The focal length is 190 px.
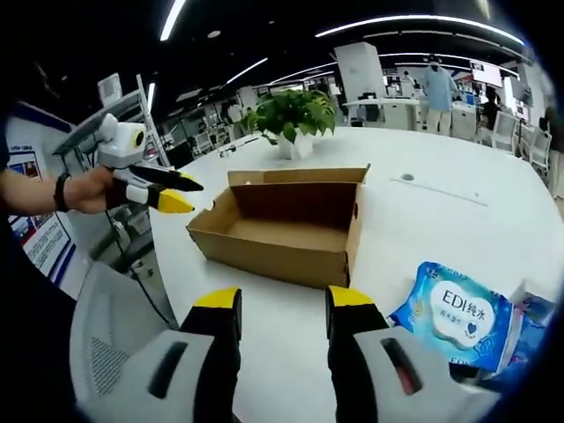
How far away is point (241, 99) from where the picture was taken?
15.966 feet

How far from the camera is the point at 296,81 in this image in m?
4.749

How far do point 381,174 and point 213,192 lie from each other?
0.586m

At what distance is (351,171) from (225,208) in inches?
12.40

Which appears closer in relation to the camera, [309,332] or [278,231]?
[309,332]

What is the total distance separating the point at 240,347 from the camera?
0.193 meters

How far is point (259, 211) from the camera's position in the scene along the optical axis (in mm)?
429

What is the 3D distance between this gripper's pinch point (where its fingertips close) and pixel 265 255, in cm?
12.6

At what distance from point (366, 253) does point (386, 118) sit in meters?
3.130

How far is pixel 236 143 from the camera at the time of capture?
1573 mm

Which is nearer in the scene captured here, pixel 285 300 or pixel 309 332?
pixel 309 332

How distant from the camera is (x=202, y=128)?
483.3cm

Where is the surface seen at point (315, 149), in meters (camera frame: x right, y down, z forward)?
(0.147, -0.264, 0.789)

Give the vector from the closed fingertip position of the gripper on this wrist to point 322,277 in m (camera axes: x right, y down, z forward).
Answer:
(0.040, 0.033, 0.097)

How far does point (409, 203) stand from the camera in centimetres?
33.7

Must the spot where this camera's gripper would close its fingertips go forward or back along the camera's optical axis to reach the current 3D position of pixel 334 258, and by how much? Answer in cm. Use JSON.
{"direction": "forward", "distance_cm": 6.8}

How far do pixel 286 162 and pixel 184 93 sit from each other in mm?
5440

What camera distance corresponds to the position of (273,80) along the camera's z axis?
15.408ft

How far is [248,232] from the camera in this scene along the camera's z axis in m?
0.404

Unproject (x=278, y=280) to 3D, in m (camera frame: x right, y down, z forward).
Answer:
(-0.008, 0.114, 0.279)

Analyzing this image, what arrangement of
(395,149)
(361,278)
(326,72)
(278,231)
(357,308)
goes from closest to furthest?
(357,308) → (361,278) → (278,231) → (395,149) → (326,72)

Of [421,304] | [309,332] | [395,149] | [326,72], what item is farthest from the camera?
[326,72]

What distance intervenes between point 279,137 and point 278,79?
5414mm

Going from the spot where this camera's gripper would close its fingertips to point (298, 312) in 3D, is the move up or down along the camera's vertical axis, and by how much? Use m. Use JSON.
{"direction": "down", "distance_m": 0.086}

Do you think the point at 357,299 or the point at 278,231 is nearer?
the point at 357,299

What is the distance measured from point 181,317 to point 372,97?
467.7cm

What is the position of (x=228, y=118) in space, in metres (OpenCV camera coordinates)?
(-1.637, -2.727, 4.987)
